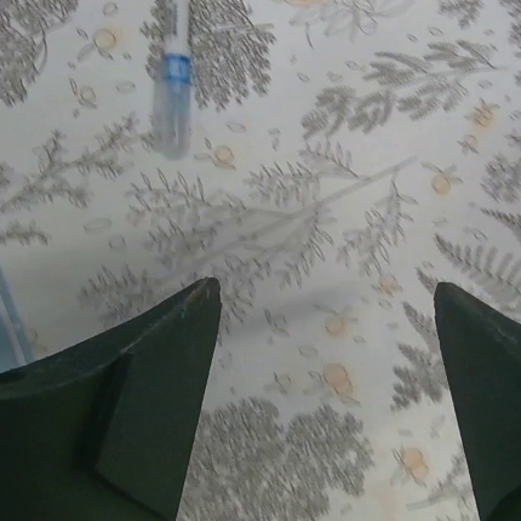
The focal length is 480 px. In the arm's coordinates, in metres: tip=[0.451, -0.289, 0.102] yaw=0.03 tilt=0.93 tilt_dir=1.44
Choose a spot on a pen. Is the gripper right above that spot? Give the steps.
Pen: pixel (172, 103)
Going straight down, the gripper lands at: (294, 278)
Offset right in the picture ≈ -0.057 m
Offset up in the picture ≈ 0.080 m
Picture right, in the arm's axes = (cos(yaw), sin(yaw)) = (cos(0.03), sin(0.03)) = (1.000, 0.030)
Picture up, in the arm's axes = (-sin(yaw), cos(yaw)) = (-0.030, 1.000)
Move = offset right × picture right + offset up × picture up = -0.057 × (1.000, 0.030) + 0.080 × (-0.030, 1.000) = (-0.059, 0.078) m
Goal = tip + move = (0.451, -0.289) + (-0.059, 0.078) = (0.392, -0.211) m
Distance to move = √((-0.059)² + 0.078²) = 0.098 m
Lined up (within 0.02 m)? 0.098 ≥ 0.02, so no
